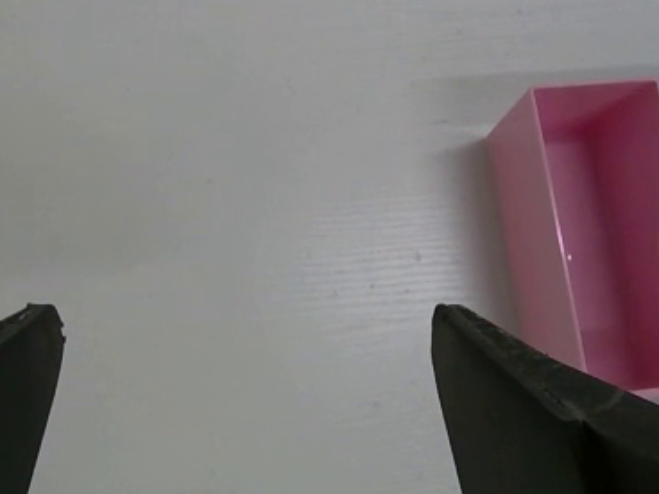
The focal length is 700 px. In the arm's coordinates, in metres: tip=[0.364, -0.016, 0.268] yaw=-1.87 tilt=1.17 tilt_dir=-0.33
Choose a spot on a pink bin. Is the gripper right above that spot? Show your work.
Pink bin: pixel (604, 242)
Spot straight below the gripper: (236, 399)
Gap right in the image ≈ 0.224 m
Gap up in the image ≈ 0.091 m
Image right, in the arm's axes = (cos(yaw), sin(yaw)) = (cos(-1.87), sin(-1.87)) = (-0.295, -0.956)
Image up, in the arm's axes = (-sin(yaw), cos(yaw)) = (0.956, -0.295)
Move = gap right × image right + gap up × image up = 0.224 × (-0.295, -0.956) + 0.091 × (0.956, -0.295) = (0.021, -0.241) m
Goal = tip + move = (0.364, -0.016) + (0.021, -0.241) = (0.385, -0.257) m
Length of the move = √(0.021² + (-0.241)²) = 0.242 m
Lined up (within 0.02 m)? 0.242 ≥ 0.02, so no
